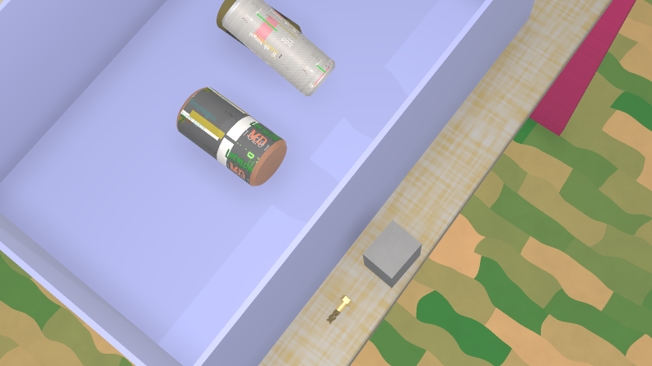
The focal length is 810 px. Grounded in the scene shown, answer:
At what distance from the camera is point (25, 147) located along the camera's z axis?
39.41 inches

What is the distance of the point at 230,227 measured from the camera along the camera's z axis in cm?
96.1

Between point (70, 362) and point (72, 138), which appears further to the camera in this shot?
point (70, 362)

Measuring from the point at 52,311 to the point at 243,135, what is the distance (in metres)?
1.09

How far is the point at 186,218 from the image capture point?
969 mm

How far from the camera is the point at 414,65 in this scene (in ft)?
3.30

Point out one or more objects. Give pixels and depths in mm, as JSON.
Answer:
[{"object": "block", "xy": [392, 253], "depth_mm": 879}, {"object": "bolt", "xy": [340, 308], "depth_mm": 915}, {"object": "can", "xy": [277, 43], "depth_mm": 916}]

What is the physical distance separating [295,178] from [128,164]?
0.21 metres

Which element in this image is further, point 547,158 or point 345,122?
point 547,158

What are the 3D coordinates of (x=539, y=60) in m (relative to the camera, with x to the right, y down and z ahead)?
(0.265, -0.152, 0.998)

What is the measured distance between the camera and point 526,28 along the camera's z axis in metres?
1.01

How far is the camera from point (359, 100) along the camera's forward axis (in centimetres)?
99.7

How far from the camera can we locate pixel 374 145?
0.75 meters

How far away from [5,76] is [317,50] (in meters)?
0.35

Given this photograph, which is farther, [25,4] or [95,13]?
[95,13]

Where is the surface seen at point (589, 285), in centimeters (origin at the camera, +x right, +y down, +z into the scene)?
(57.1, 22.3, 174.0)

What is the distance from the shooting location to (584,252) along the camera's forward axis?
1.76m

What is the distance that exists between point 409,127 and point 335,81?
214 mm
